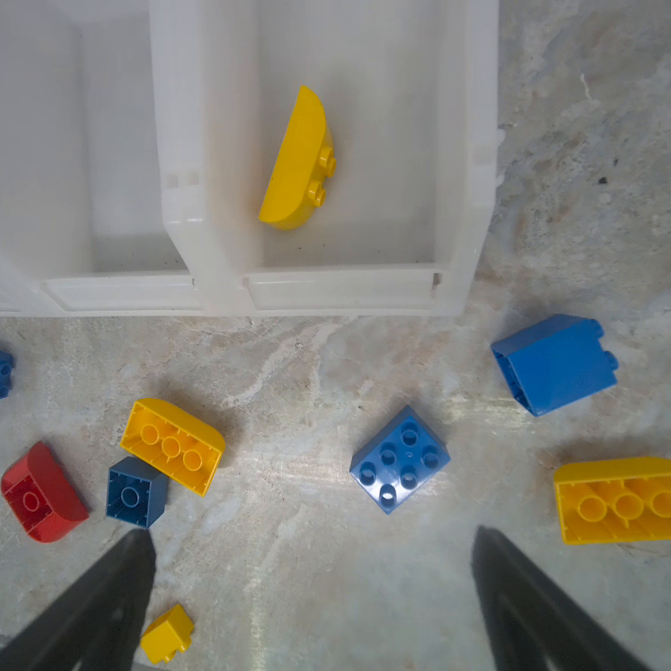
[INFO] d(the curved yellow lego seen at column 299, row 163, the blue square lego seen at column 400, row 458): 15.7cm
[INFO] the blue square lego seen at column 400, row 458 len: 5.0cm
